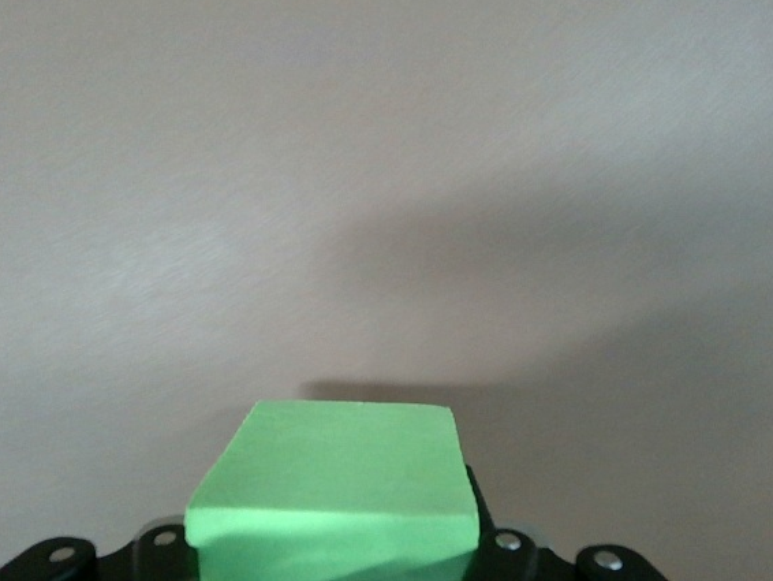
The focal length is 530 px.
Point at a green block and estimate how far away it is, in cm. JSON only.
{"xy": [344, 496], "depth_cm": 10.7}
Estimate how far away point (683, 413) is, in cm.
18.9
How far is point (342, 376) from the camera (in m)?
0.188
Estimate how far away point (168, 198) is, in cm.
18.2
